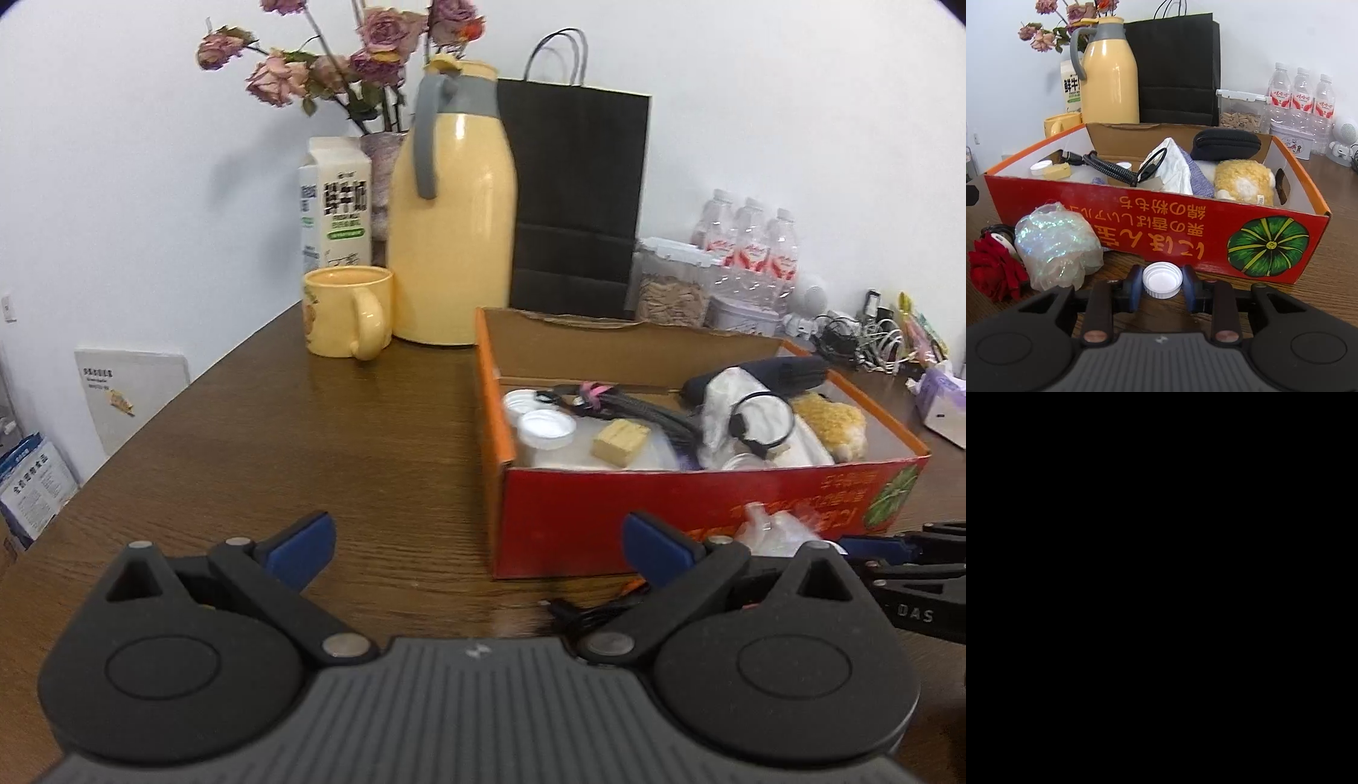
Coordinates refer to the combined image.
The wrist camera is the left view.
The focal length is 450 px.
(1) Give me the range from the camera to the box near <694, 500>.
(A) 0.400 m
(B) 0.088 m
(C) 0.188 m
(D) 0.041 m
Solution: C
(2) Tell me the distance from the viewpoint to the spot at pixel <500, 504>.
(A) 0.060 m
(B) 0.186 m
(C) 0.106 m
Solution: B
(3) distance camera the spot at pixel <550, 473>
(A) 0.080 m
(B) 0.176 m
(C) 0.261 m
(D) 0.119 m
Solution: B
(4) Does the spot at pixel <361, 515> fall at a range of less than 0.2 m from the camera?
(A) No
(B) Yes
Solution: A
(5) depth from camera for the spot at pixel <127, 575>
(A) 0.031 m
(B) 0.067 m
(C) 0.015 m
(D) 0.143 m
Solution: B
(6) As seen in the photo, which lies farther from the camera: the spot at pixel <702, 393> or the spot at pixel <375, 127>?
(A) the spot at pixel <702, 393>
(B) the spot at pixel <375, 127>
Solution: B
(7) At what distance from the camera does the spot at pixel <406, 375> appear?
(A) 0.413 m
(B) 0.886 m
Solution: A
(8) How distant is the spot at pixel <127, 575> from the box near <694, 500>?
(A) 0.357 m
(B) 0.210 m
(C) 0.124 m
Solution: B
